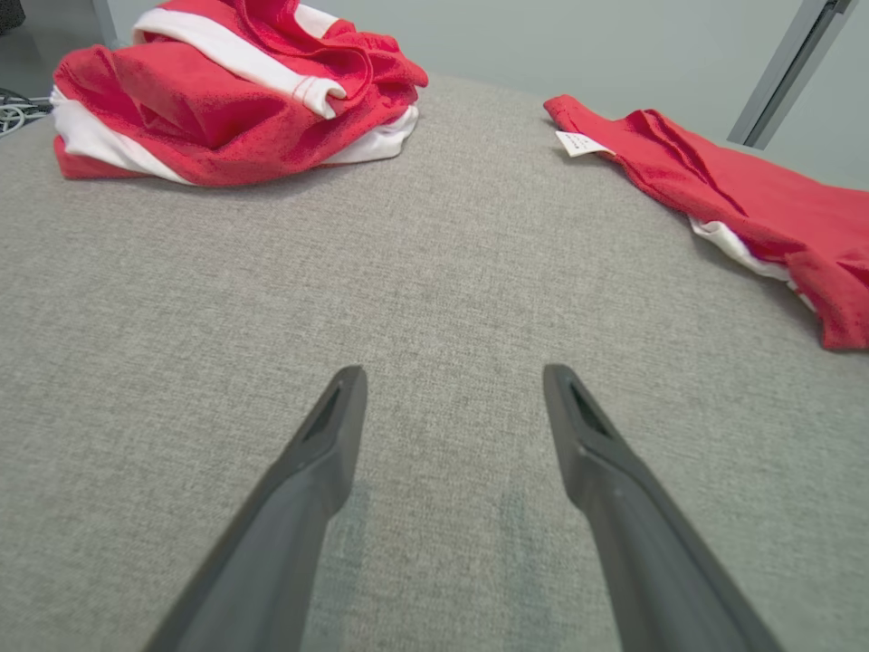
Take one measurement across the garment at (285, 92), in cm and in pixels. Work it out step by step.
True size ≈ 19.2 cm
Edge pixels: (52, 92), (415, 92)
Size in the image = 415 − 52 = 363 px
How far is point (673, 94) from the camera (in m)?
0.62
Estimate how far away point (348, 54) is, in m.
0.23
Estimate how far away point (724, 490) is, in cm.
14.5
